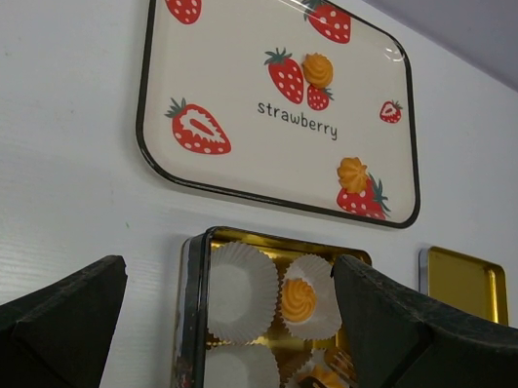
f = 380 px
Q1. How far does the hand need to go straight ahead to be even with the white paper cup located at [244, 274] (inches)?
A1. 4

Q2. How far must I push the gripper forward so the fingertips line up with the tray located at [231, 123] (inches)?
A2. 9

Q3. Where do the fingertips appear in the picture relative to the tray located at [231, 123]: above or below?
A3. below

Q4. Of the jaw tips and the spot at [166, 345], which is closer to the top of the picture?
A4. the jaw tips

